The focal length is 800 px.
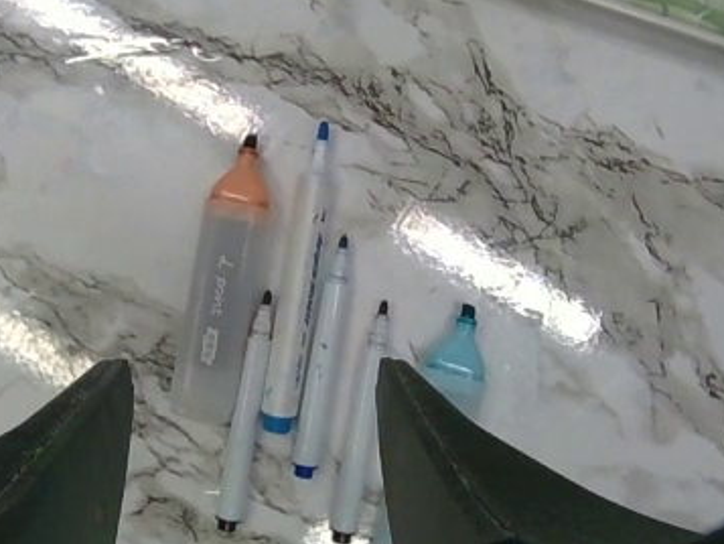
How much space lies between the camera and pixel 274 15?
29.0 centimetres

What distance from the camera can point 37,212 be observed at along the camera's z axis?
0.946 ft

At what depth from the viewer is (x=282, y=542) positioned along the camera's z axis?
291 mm

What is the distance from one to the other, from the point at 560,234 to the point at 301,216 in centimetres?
9.3

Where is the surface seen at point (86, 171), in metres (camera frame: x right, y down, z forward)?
(-0.103, -0.038, 0.289)

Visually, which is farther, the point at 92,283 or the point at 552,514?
the point at 92,283

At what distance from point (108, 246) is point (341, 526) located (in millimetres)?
134

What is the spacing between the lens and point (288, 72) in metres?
0.290

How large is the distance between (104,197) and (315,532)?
0.146 meters

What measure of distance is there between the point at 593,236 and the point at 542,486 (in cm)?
21.6

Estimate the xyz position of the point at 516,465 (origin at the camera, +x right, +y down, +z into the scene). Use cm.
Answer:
(1.8, 2.3, 9.5)

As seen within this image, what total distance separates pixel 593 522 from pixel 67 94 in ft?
0.870

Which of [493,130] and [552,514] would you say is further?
[493,130]

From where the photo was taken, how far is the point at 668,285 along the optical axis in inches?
11.55

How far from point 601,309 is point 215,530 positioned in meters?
0.162

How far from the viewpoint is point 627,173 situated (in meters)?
0.293

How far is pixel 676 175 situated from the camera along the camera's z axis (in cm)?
29.3

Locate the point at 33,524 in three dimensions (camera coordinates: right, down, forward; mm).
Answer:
(-38, 29, 89)

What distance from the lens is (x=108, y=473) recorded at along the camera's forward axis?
12.6 centimetres

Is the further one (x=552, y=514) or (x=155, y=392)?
(x=155, y=392)

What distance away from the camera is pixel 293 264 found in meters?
0.279
